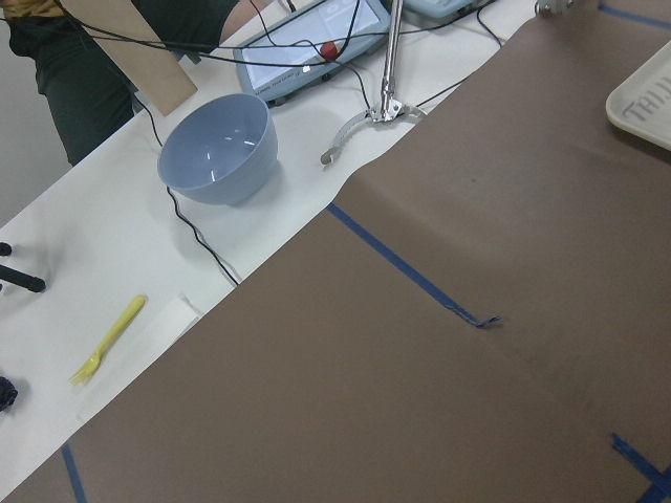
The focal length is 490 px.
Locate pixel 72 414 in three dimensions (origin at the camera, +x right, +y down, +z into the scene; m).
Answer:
(-0.366, 0.223, 0.676)

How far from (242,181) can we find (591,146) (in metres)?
0.456

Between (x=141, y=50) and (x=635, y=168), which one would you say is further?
(x=141, y=50)

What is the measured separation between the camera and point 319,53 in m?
0.852

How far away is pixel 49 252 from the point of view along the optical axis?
0.902m

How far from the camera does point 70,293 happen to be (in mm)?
815

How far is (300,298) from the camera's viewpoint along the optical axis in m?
0.517

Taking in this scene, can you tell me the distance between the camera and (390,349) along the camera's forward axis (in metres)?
0.449

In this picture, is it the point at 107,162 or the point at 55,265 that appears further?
the point at 107,162

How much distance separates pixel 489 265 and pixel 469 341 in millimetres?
77

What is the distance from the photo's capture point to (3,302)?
0.875 meters

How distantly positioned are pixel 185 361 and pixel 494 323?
0.325 metres

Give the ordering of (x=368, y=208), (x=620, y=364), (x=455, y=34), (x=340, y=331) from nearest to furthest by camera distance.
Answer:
(x=620, y=364) → (x=340, y=331) → (x=368, y=208) → (x=455, y=34)

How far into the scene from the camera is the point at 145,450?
491 mm

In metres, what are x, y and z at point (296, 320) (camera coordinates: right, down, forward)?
(-0.041, 0.068, 0.505)

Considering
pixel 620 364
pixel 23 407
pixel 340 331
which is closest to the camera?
pixel 620 364

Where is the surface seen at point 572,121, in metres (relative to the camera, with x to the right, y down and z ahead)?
(0.245, -0.138, 0.505)

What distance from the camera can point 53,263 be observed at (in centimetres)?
87.9

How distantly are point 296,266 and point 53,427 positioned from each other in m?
0.438

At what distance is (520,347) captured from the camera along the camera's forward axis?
407mm

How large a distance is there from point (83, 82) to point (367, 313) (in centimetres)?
100.1

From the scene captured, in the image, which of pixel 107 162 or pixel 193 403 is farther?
pixel 107 162

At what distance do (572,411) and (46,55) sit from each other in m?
1.315
